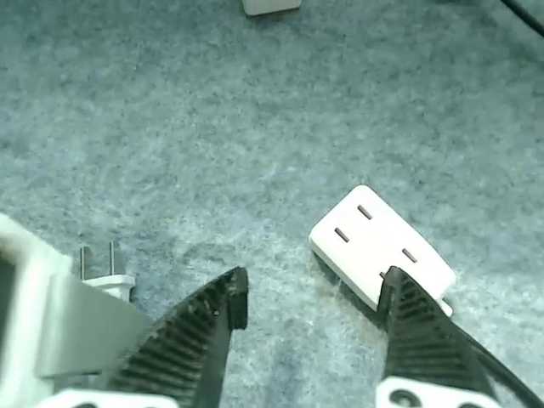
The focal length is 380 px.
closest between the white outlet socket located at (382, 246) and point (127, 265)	The white outlet socket located at (382, 246).
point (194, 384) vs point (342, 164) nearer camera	Point (194, 384).
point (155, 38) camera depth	8 inches.
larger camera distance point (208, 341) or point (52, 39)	Point (52, 39).
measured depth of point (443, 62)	7 inches.
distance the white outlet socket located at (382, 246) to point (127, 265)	4 inches.
